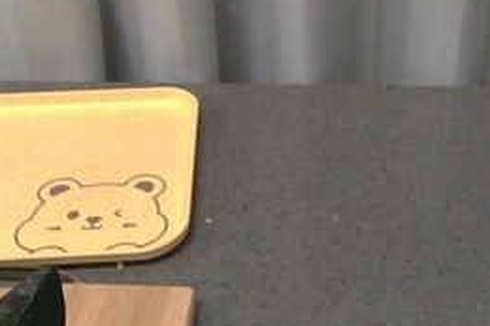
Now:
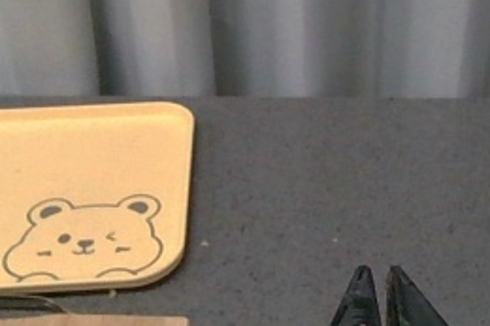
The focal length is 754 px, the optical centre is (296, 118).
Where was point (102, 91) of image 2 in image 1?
[109, 77]
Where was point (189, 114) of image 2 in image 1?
[193, 99]
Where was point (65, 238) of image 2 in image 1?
[73, 214]
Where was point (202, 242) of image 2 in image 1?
[206, 219]
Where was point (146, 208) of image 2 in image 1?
[151, 187]
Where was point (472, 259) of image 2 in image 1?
[466, 236]
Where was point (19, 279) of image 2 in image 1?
[30, 252]
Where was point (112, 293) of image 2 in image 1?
[119, 265]
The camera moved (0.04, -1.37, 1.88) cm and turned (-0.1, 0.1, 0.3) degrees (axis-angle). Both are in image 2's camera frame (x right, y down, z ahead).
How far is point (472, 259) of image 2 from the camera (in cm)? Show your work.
In image 1: (466, 236)
Lens distortion: small
Corrected for the turn = (466, 236) rotated by (0.1, -0.1, -0.3) degrees = (465, 234)
Disparity in y = 234 - 259 = -25 px
Pixels from centre = 234 - 118 = 116 px
Depth = (focal length · move down - pixels from centre · move ahead) / disparity = (754 · (-1.37) - 116 · 1.88) / (-25) = (-1032.98 - 218.08) / (-25) = -1251.06 / (-25) = 50.0 cm
